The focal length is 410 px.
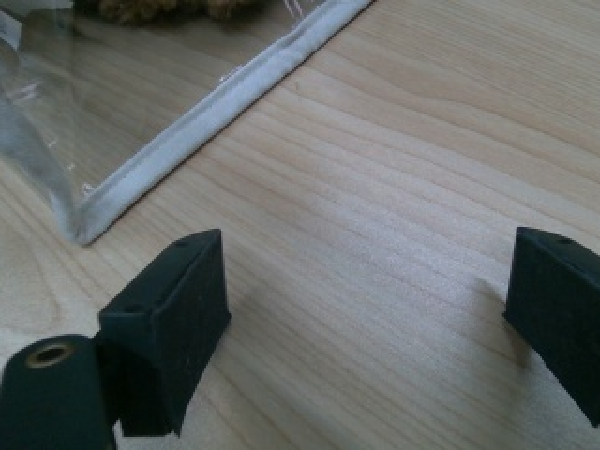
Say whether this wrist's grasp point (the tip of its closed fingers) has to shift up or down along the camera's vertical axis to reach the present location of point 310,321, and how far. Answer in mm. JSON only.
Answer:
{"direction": "down", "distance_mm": 19}

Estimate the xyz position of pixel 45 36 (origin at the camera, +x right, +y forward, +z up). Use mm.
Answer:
(-100, 170, 75)

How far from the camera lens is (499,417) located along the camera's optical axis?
91 mm

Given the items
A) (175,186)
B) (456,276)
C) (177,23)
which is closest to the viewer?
(456,276)

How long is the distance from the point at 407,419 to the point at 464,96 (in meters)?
0.108

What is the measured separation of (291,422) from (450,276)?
0.056 meters

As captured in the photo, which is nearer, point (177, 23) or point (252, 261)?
point (252, 261)

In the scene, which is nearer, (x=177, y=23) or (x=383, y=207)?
(x=383, y=207)

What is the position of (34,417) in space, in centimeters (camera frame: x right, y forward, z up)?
(-2.9, 4.7, -2.1)

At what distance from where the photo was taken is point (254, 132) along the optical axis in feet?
0.456

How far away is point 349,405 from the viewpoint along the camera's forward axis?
3.76 inches

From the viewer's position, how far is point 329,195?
125 millimetres

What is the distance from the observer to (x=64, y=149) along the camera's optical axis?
141 millimetres

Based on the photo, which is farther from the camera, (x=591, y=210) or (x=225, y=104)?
(x=225, y=104)

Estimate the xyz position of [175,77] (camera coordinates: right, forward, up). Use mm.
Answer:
(-46, 155, 54)

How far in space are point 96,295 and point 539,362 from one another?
117mm

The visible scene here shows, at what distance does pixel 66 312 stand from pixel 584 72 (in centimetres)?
18.8

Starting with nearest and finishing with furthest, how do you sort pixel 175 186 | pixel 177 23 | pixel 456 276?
pixel 456 276, pixel 175 186, pixel 177 23

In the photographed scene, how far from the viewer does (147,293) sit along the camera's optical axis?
66mm

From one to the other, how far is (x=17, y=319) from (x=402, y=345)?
3.95 inches

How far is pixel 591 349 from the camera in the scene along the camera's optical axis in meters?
0.062

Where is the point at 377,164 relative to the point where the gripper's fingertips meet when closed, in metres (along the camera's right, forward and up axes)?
(0.007, 0.018, 0.026)

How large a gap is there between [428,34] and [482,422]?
0.456ft

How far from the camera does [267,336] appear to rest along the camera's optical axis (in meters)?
0.105

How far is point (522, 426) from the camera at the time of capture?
0.295ft

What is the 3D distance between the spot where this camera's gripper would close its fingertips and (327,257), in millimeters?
12

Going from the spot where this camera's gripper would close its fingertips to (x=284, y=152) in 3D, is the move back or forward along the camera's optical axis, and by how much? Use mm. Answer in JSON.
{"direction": "forward", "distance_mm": 23}
